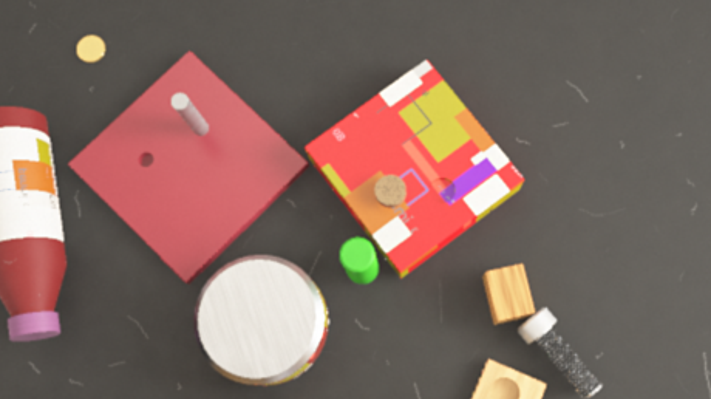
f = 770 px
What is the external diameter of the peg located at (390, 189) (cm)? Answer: 2
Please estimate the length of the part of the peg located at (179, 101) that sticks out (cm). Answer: 5
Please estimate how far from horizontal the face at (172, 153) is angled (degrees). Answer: 0
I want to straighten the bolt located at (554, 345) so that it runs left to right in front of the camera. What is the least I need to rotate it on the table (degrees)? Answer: 52
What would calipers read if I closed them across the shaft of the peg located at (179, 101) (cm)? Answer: 1
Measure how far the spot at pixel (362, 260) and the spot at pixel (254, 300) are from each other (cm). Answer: 8
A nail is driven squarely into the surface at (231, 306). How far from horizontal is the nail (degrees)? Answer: 90
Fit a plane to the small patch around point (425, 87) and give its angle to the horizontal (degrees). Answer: 0
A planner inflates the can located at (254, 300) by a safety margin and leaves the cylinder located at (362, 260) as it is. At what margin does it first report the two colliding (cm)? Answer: 2
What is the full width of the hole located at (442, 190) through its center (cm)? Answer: 2
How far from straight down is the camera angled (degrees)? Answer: 16
